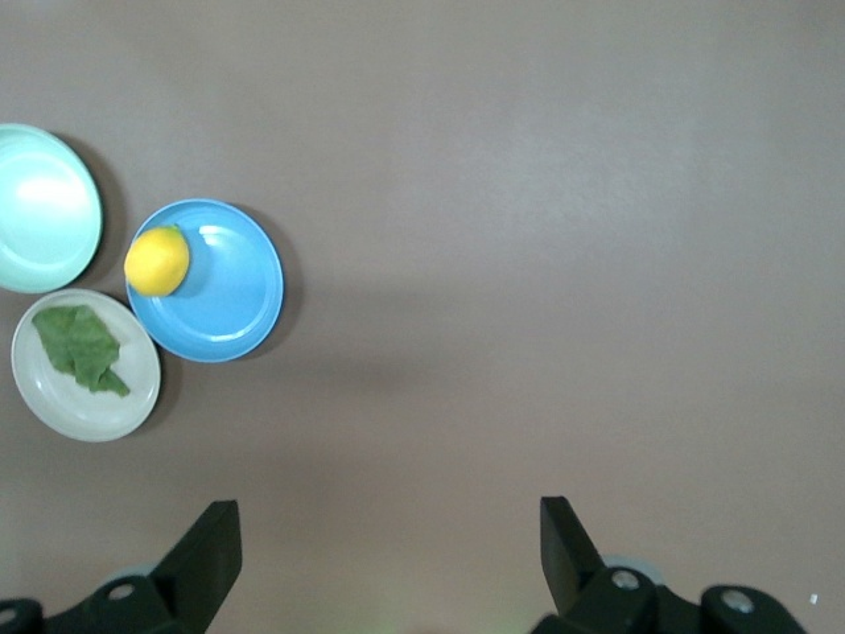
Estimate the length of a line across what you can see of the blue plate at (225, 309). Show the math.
Real size ~ 19.6 cm
Edges: (205, 200), (205, 361)
Size in the image = 361 - 200 = 161 px
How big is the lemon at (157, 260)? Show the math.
Real size ~ 7.6 cm
Edges: (157, 227), (157, 295)
Size in the image = 295 - 227 = 68 px
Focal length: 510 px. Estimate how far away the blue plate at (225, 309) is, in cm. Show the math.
Distance = focal length * real size / size in the image = 510 * 19.6 / 161 = 62.1 cm
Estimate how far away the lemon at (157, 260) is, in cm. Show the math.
Distance = focal length * real size / size in the image = 510 * 7.6 / 68 = 57.0 cm
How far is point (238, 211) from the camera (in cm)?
60.0
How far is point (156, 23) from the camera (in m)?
0.60
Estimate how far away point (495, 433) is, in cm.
63.8
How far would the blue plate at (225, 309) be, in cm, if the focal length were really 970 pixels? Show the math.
Distance = focal length * real size / size in the image = 970 * 19.6 / 161 = 118.1 cm
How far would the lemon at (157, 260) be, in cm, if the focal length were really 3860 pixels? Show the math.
Distance = focal length * real size / size in the image = 3860 * 7.6 / 68 = 431.4 cm
